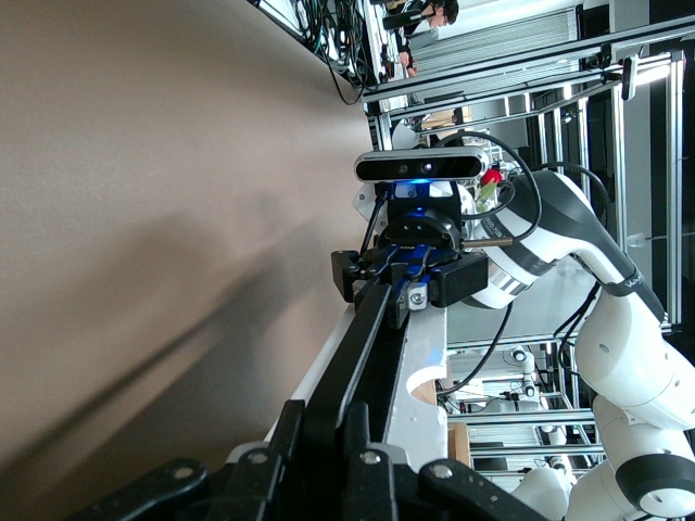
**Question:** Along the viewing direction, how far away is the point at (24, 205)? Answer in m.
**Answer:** 0.224 m

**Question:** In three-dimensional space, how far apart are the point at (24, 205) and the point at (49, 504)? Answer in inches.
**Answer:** 6.2 in

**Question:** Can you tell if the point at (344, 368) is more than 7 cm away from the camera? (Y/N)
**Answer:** Y

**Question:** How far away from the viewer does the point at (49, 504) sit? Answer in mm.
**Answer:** 218 mm

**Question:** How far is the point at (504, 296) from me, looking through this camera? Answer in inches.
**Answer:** 20.6 in

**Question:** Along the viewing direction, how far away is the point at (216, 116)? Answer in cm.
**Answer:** 43.4 cm

